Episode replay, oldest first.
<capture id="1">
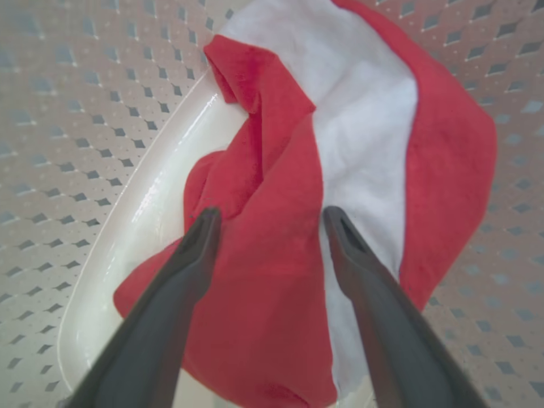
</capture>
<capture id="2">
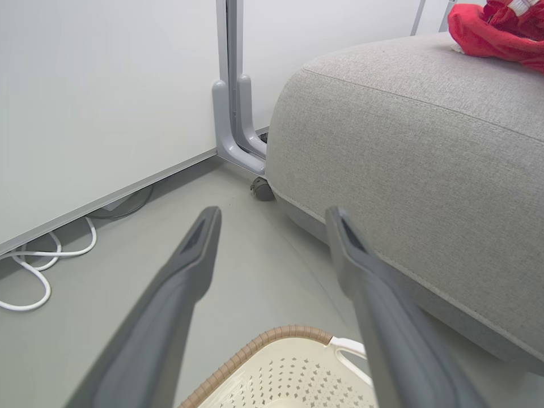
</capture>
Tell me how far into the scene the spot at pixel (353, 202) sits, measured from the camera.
0.395 metres
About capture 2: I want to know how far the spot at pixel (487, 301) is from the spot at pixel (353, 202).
0.197 metres
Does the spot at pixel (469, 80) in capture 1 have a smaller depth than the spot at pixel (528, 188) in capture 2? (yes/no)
Yes
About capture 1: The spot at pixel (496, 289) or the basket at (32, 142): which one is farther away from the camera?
The spot at pixel (496, 289)
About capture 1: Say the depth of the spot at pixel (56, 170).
0.117 metres
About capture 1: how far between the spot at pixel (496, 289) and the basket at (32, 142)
0.209 metres
